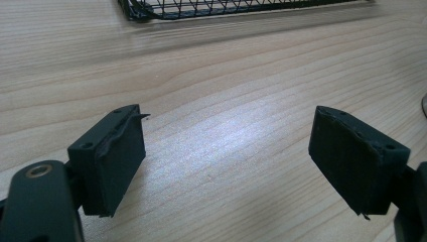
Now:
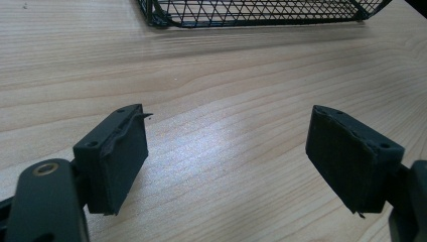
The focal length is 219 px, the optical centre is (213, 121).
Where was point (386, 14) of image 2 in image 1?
out of view
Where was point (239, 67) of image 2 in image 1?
[229, 58]
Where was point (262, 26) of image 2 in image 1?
[255, 12]
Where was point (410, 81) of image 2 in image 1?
out of view
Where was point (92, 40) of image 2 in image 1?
[65, 40]
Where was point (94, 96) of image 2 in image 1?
[65, 100]
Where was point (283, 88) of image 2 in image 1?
[279, 79]
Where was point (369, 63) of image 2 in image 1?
[379, 45]
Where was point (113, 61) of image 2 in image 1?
[87, 60]
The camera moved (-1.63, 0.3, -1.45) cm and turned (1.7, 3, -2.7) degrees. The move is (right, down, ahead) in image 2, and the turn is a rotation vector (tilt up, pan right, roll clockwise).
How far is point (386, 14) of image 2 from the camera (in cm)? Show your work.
Match in image 1: out of view, so can't triangulate
Depth by eye: about 36.3 cm
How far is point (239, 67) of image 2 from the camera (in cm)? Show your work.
Match in image 1: (229, 58)
Lens distortion: small
Corrected for the turn = (229, 58) rotated by (-1.7, -3, 2.7) degrees = (220, 66)
Parallax in x = 220 - 239 = -19 px
Pixels from centre = 220 - 213 = 7 px
Depth = (focal length * move right - pixels from centre * move ahead) / parallax = (219 * (-1.63) - 7 * (-1.45)) / (-19) = (-356.97 - (-10.15)) / (-19) = -346.82 / (-19) = 18.3 cm
